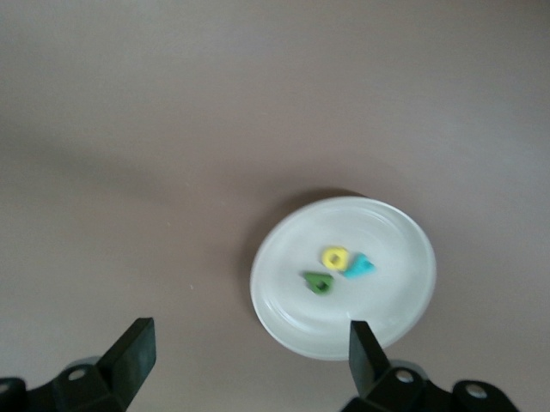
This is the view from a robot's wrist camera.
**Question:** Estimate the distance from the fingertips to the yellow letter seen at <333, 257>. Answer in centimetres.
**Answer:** 21 centimetres

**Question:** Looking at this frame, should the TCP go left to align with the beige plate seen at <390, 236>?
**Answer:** No

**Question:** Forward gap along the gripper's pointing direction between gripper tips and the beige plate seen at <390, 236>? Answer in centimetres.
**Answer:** 19 centimetres

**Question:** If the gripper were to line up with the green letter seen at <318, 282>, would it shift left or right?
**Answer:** Right

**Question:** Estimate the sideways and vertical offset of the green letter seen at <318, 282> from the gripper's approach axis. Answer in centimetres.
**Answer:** 6 centimetres right, 5 centimetres down

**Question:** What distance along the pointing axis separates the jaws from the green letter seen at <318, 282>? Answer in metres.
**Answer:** 0.20 metres

